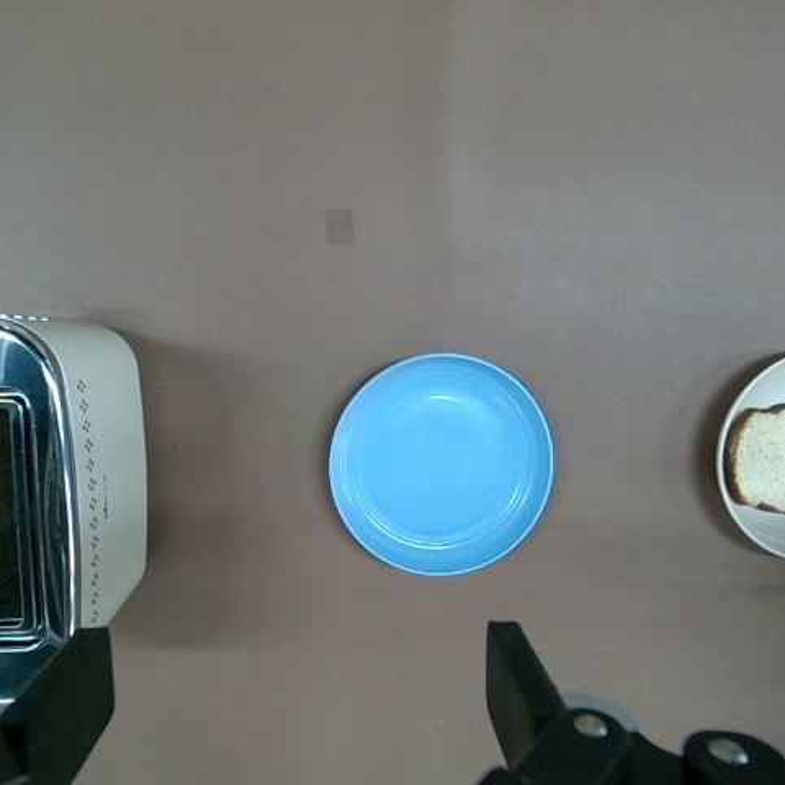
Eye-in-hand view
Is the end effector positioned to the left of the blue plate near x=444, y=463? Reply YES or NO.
YES
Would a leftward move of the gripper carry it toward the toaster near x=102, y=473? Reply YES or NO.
YES
